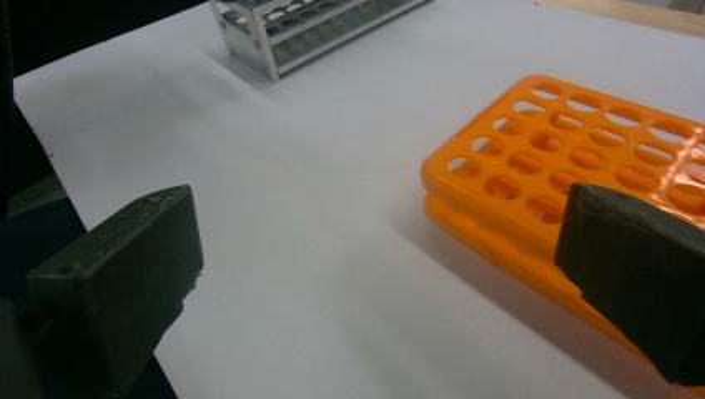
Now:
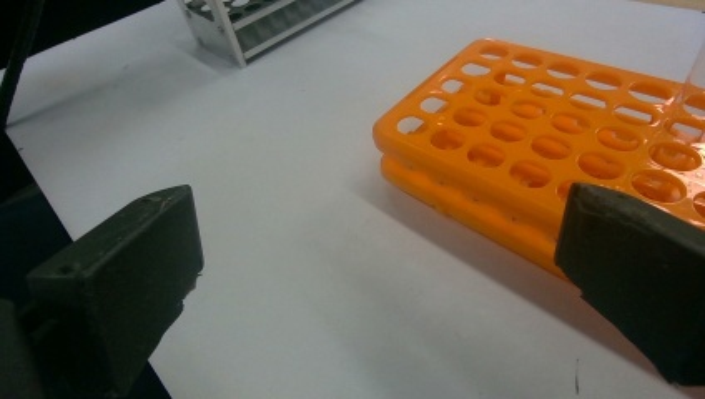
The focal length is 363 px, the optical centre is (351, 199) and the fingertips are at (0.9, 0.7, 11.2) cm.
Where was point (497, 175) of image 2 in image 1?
[549, 229]
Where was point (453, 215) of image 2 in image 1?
[500, 264]
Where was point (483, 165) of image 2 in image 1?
[538, 218]
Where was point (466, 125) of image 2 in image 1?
[519, 171]
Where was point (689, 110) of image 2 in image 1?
out of view
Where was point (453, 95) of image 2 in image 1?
[506, 137]
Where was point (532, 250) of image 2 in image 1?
[580, 306]
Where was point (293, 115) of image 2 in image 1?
[329, 138]
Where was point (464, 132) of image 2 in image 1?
[517, 179]
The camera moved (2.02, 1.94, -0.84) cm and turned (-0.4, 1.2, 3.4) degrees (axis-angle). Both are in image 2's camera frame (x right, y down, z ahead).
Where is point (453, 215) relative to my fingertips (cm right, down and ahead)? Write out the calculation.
Match in image 1: (500, 264)
Lens distortion: small
With the camera's turn undone = (500, 264) rotated by (0.4, -1.2, -3.4) degrees = (495, 252)
Shift in x = 495 − 453 = 42 px
Pixels from centre = 495 − 351 = 144 px
Depth = (focal length × move right − pixels from centre × move ahead) ÷ shift = (363 × 2.02 − 144 × (-0.84)) ÷ 42 = (733.26 − (-120.96)) ÷ 42 = 854.22 ÷ 42 = 20.3 cm
Right of the camera = (x − centre x) × depth ÷ focal length = (453 − 351) × 20.3 ÷ 363 = 5.7 cm
Down from the camera = (y − centre y) × depth ÷ focal length = (215 − 199) × 20.3 ÷ 363 = 0.9 cm
From the fingertips = (right, down, depth) − fingertips = (5.7, 0.9, 20.3) − (0.9, 0.7, 11.2) = (4.8, 0.2, 9.1) cm
Between the fingers? no
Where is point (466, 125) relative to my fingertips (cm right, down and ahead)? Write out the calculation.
Match in image 1: (519, 171)
Lens distortion: small
With the camera's turn undone = (519, 171) rotated by (0.4, -1.2, -3.4) degrees = (508, 159)
Shift in x = 508 − 466 = 42 px
Pixels from centre = 508 − 351 = 157 px
Depth = (focal length × move right − pixels from centre × move ahead) ÷ shift = (363 × 2.02 − 157 × (-0.84)) ÷ 42 = (733.26 − (-131.88)) ÷ 42 = 865.14 ÷ 42 = 20.6 cm
Right of the camera = (x − centre x) × depth ÷ focal length = (466 − 351) × 20.6 ÷ 363 = 6.5 cm
Down from the camera = (y − centre y) × depth ÷ focal length = (125 − 199) × 20.6 ÷ 363 = -4.2 cm
From the fingertips = (right, down, depth) − fingertips = (6.5, -4.2, 20.6) − (0.9, 0.7, 11.2) = (5.6, -4.9, 9.4) cm
Between the fingers? no
